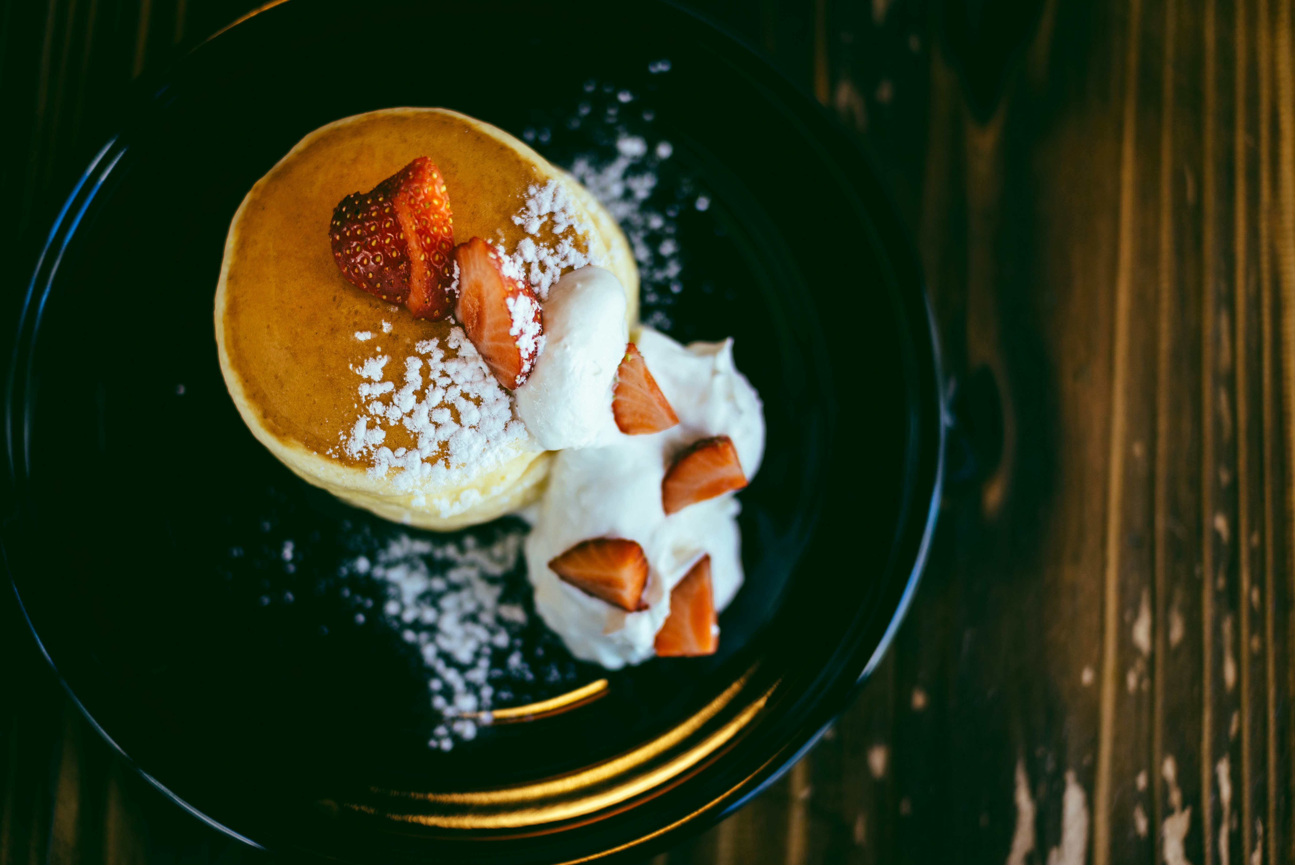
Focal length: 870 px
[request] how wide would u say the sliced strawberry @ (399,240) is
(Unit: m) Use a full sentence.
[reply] The breadth of the sliced strawberry @ (399,240) is about 0.034 meters.
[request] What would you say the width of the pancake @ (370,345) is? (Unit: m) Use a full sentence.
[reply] Edge to edge, the pancake @ (370,345) spans 0.104 meters.
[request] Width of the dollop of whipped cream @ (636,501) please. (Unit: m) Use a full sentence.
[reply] The dollop of whipped cream @ (636,501) is approximately 0.074 meters in width.
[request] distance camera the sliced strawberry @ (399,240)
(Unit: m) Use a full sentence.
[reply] The sliced strawberry @ (399,240) is at a depth of 0.205 meters.
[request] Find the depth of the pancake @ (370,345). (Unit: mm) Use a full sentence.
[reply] The estimated depth of the pancake @ (370,345) from the camera is 222 millimeters.
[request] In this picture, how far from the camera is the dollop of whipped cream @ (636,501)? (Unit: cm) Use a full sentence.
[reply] The dollop of whipped cream @ (636,501) appears at a camera distance of 24.4 centimeters.
